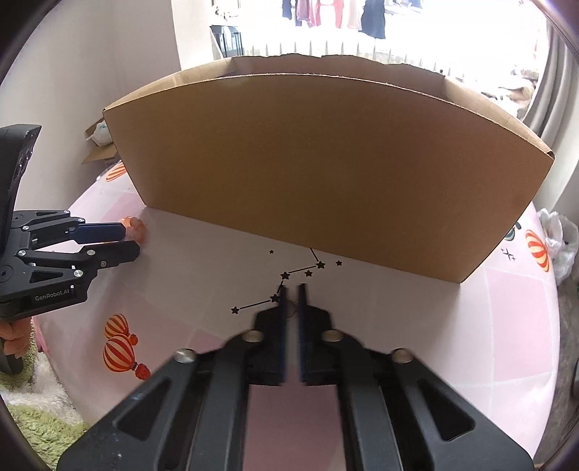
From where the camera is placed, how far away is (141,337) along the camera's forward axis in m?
0.115

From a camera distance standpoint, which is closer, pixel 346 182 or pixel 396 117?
pixel 396 117

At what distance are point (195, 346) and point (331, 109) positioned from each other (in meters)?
0.146

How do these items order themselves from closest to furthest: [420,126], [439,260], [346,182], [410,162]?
[420,126] < [410,162] < [346,182] < [439,260]

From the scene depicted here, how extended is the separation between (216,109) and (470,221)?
0.146 m

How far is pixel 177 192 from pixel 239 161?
3.14 inches

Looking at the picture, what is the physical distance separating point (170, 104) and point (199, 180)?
0.189 ft

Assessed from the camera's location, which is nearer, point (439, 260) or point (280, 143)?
point (280, 143)

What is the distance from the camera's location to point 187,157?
123mm

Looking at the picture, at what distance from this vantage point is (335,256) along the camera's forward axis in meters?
0.159

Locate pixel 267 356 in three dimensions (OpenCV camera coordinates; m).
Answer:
(-0.010, 0.043, 0.073)

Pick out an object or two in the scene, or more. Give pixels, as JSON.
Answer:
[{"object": "small ring", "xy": [291, 314]}]

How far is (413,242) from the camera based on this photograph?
124 millimetres

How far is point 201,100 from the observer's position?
0.292 ft

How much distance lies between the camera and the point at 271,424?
88mm

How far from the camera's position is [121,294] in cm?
13.4

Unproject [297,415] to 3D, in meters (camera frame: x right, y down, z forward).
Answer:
(0.001, 0.095, 0.092)

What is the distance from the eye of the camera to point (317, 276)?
149 mm
